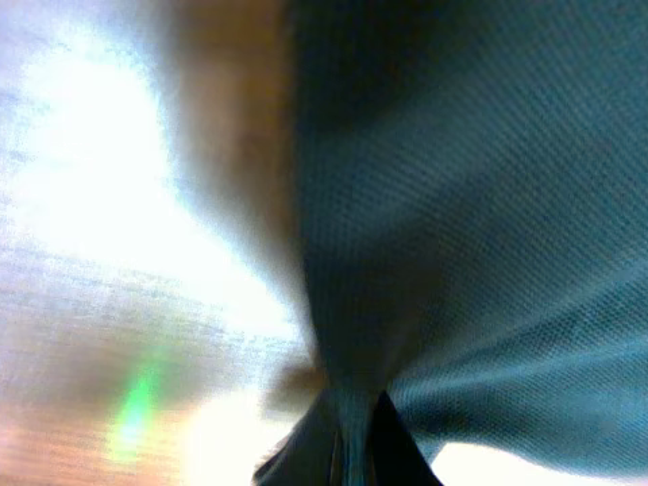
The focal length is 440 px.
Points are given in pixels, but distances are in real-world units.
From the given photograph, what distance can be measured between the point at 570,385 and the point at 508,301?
0.036 metres

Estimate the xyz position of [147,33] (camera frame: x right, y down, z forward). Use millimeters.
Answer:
(-19, -23, 48)

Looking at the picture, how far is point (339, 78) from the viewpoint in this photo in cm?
5.0

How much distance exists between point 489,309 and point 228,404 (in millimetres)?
65

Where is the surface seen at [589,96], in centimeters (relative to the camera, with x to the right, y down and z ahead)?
(3.2, -1.8, 5.0)

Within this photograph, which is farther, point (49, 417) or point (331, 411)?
point (49, 417)

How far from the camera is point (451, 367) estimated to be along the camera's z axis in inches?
3.39

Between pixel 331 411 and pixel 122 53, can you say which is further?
pixel 331 411

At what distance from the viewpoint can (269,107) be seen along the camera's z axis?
0.053 metres

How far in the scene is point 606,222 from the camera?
63 millimetres

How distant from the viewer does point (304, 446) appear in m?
0.064

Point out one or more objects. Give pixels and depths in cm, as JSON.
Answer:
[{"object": "dark fabric", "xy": [528, 203], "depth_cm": 6.1}]

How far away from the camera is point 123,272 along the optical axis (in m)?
0.074

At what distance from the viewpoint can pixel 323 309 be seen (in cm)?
7.8

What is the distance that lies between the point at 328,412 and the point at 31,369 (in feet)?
0.207

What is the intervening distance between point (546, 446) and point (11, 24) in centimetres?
13.5

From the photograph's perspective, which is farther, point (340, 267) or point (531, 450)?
point (531, 450)

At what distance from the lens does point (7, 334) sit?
0.085 m
